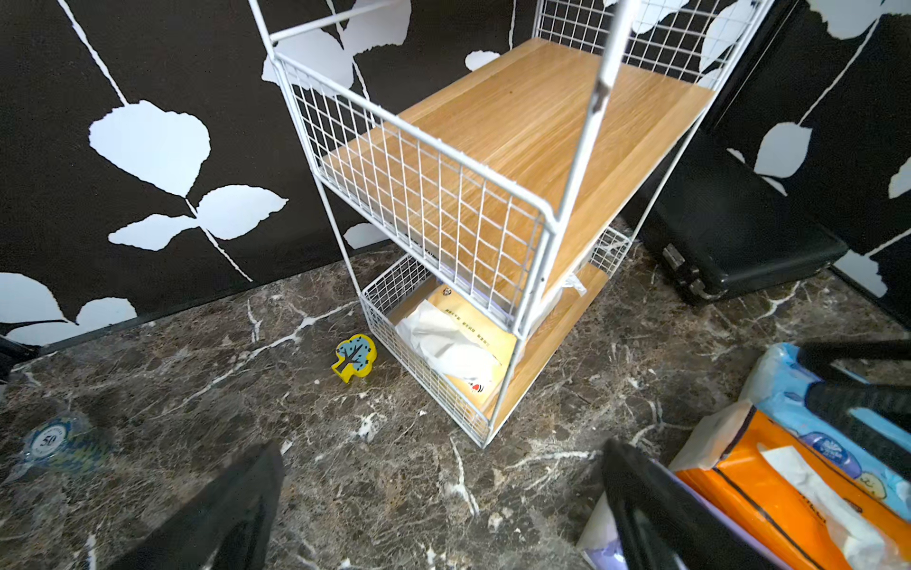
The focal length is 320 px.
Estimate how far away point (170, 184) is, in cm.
36.5
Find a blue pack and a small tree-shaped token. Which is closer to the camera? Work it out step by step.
Blue pack: at (789, 380), depth ≈ 34.5 cm
Small tree-shaped token: at (354, 357), depth ≈ 39.5 cm
Comparison: 34.5 < 39.5
Closer: blue pack
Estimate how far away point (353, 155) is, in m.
0.24
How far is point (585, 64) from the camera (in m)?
0.32
